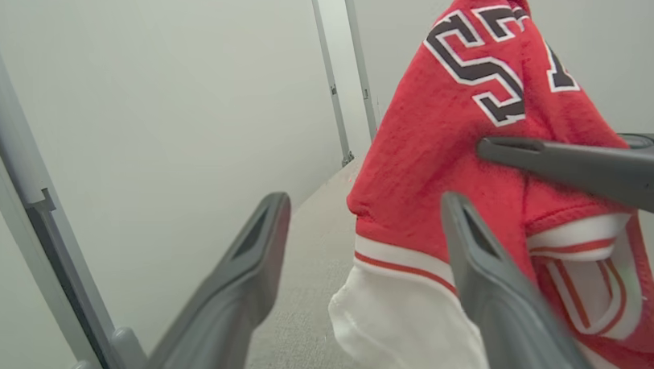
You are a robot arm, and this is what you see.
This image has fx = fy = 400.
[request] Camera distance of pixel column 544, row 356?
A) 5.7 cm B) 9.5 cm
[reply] A
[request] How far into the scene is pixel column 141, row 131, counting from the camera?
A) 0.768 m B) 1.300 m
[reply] A
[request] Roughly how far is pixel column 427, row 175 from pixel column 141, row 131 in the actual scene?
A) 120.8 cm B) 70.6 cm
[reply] B
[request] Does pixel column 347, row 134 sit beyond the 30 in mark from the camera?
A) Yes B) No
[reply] A
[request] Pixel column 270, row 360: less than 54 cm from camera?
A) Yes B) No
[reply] A
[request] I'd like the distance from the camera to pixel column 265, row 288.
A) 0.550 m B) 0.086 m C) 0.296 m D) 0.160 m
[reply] B
